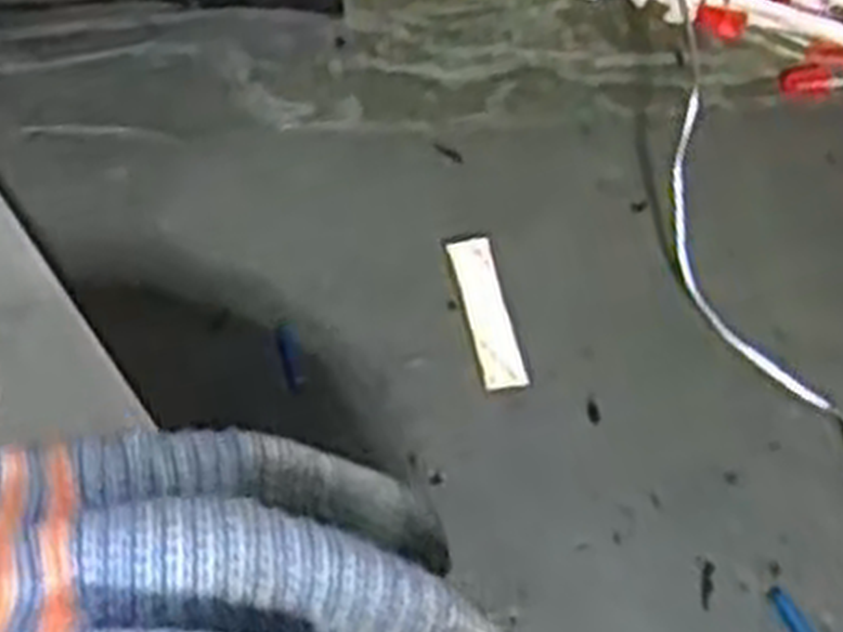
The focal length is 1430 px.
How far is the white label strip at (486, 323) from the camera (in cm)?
25.5
